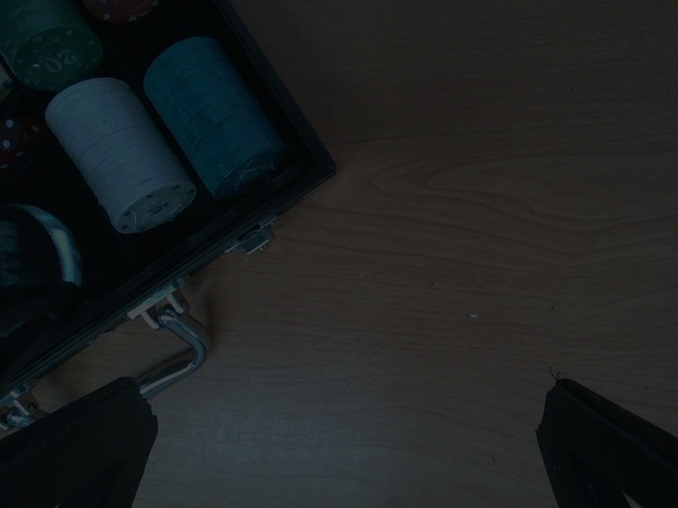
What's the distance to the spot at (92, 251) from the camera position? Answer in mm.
~208 millimetres
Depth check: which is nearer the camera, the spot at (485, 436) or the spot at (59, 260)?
The spot at (59, 260)
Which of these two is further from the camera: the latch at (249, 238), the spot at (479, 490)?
The spot at (479, 490)
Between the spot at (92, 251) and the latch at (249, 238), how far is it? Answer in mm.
~93 millimetres
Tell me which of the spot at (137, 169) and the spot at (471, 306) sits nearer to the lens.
The spot at (137, 169)
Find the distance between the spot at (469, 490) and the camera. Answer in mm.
~206 millimetres
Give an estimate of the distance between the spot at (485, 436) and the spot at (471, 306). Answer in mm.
~66 millimetres
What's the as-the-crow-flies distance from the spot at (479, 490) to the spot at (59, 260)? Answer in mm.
~222 millimetres
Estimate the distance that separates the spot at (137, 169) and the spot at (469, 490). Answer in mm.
~215 millimetres
